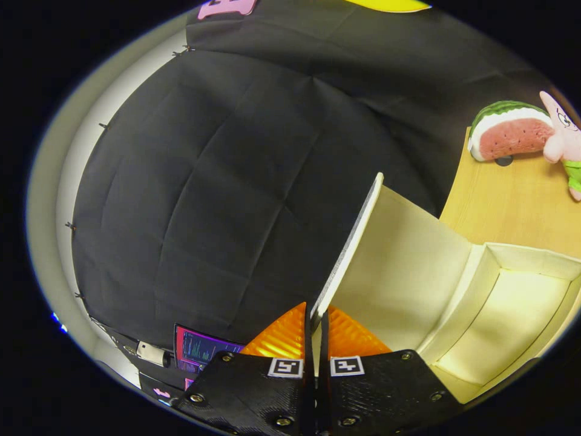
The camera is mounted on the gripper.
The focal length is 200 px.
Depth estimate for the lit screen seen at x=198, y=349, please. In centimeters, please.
59.0 centimeters.
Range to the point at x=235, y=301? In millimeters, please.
714 millimeters.
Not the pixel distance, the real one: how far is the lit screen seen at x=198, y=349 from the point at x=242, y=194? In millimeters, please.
762 millimeters.
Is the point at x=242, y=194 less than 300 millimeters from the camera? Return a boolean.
False
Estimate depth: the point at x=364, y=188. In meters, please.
0.740 meters.
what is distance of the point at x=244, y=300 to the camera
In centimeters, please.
72.1 centimeters.
